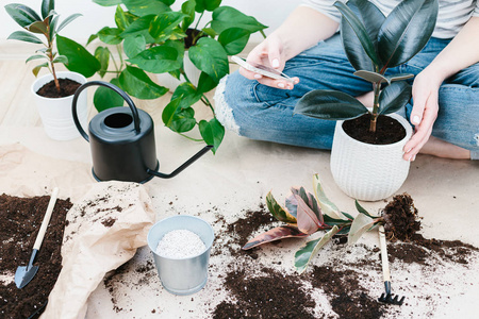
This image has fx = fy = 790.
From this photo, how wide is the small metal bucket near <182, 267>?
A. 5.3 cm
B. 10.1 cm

B

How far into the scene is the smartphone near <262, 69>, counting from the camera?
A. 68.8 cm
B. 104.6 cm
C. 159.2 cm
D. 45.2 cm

C

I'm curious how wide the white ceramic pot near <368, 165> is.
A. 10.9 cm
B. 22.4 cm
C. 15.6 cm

C

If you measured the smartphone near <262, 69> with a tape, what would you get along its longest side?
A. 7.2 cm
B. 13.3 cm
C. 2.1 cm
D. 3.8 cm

B

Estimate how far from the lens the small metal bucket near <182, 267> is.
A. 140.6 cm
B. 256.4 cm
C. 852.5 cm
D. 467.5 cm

A

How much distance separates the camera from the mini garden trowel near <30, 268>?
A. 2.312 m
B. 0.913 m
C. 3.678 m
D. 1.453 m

D

